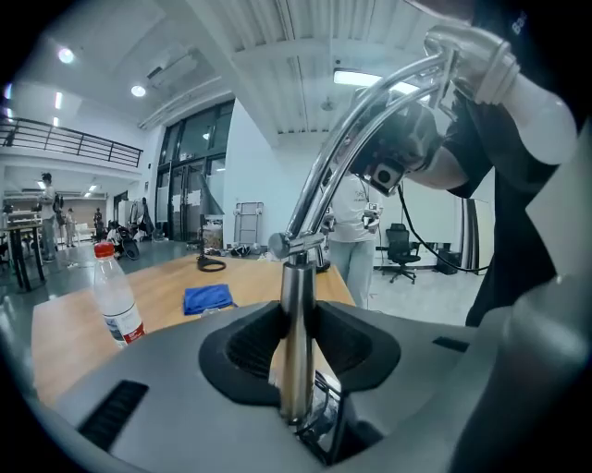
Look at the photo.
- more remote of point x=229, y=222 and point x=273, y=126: Point x=229, y=222.
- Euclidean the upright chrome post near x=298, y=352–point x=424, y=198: 13 feet.
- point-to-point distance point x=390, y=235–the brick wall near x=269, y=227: Not in frame.
